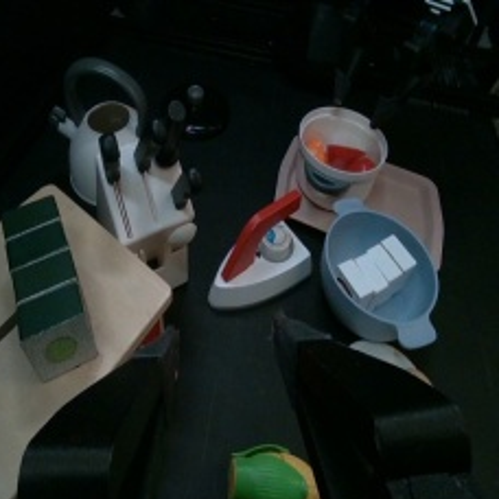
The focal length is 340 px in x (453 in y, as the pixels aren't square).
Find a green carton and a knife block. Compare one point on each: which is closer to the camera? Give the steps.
Green carton: at (44, 281), depth ~ 26.1 cm
Knife block: at (147, 187), depth ~ 35.2 cm
Comparison: 26.1 < 35.2
Answer: green carton
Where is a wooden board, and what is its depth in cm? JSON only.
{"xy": [16, 373], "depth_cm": 26.5}
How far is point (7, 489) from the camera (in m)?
0.23
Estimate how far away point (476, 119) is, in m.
0.64
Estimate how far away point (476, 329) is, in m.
0.42
